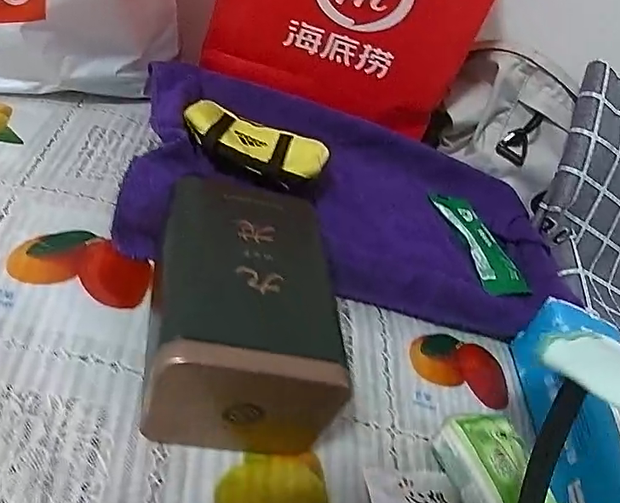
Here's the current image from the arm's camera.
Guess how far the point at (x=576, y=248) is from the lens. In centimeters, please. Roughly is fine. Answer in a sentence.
The point at (x=576, y=248) lies at roughly 46 centimeters from the camera.
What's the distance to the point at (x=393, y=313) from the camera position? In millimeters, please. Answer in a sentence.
The point at (x=393, y=313) is at a depth of 345 millimeters.
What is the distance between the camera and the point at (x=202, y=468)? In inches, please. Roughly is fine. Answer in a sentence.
Measured from the camera, the point at (x=202, y=468) is 8 inches away.
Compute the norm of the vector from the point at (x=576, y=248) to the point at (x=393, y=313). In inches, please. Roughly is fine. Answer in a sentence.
The distance of the point at (x=576, y=248) from the point at (x=393, y=313) is about 9 inches.
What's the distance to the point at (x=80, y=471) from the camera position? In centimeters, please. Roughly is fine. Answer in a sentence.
From the lens, the point at (x=80, y=471) is about 19 centimeters away.
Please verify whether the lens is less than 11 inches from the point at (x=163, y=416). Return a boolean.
True
